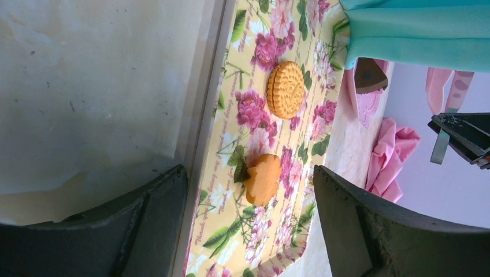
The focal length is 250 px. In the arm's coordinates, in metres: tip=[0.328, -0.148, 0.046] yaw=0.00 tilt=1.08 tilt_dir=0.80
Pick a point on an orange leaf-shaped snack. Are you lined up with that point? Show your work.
Orange leaf-shaped snack: pixel (260, 184)
Going straight down, the gripper lands at: (212, 161)
Offset right in the image ≈ 0.038 m
Offset up in the image ≈ -0.025 m
Image right, in the arm's axes = (cos(yaw), sin(yaw)) = (cos(0.00), sin(0.00)) = (1.000, 0.000)
Image up, in the arm's axes = (-sin(yaw), cos(yaw)) = (0.000, 1.000)
Move = offset right × image right + offset up × image up = 0.038 × (1.000, 0.000) + (-0.025) × (0.000, 1.000) = (0.038, -0.025) m
Goal = tip + move = (0.328, -0.148) + (0.038, -0.025) = (0.366, -0.173) m
Length of the move = √(0.038² + (-0.025)²) = 0.045 m
Lined up (within 0.02 m)? 0.045 ≥ 0.02, so no
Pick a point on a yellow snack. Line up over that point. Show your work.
Yellow snack: pixel (286, 81)
Going straight down, the gripper lands at: (212, 161)
Offset right in the image ≈ 0.070 m
Offset up in the image ≈ 0.055 m
Image right, in the arm's axes = (cos(yaw), sin(yaw)) = (cos(0.00), sin(0.00)) = (1.000, 0.000)
Image up, in the arm's axes = (-sin(yaw), cos(yaw)) = (0.000, 1.000)
Move = offset right × image right + offset up × image up = 0.070 × (1.000, 0.000) + 0.055 × (0.000, 1.000) = (0.070, 0.055) m
Goal = tip + move = (0.328, -0.148) + (0.070, 0.055) = (0.398, -0.093) m
Length of the move = √(0.070² + 0.055²) = 0.089 m
Lined up before the move (within 0.02 m)? 0.089 ≥ 0.02, so no
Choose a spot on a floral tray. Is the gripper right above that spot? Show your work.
Floral tray: pixel (249, 239)
Going straight down, the gripper lands at: (212, 161)
Offset right in the image ≈ 0.048 m
Offset up in the image ≈ -0.085 m
Image right, in the arm's axes = (cos(yaw), sin(yaw)) = (cos(0.00), sin(0.00)) = (1.000, 0.000)
Image up, in the arm's axes = (-sin(yaw), cos(yaw)) = (0.000, 1.000)
Move = offset right × image right + offset up × image up = 0.048 × (1.000, 0.000) + (-0.085) × (0.000, 1.000) = (0.048, -0.085) m
Goal = tip + move = (0.328, -0.148) + (0.048, -0.085) = (0.376, -0.233) m
Length of the move = √(0.048² + (-0.085)²) = 0.098 m
Lined up (within 0.02 m)? 0.098 ≥ 0.02, so no
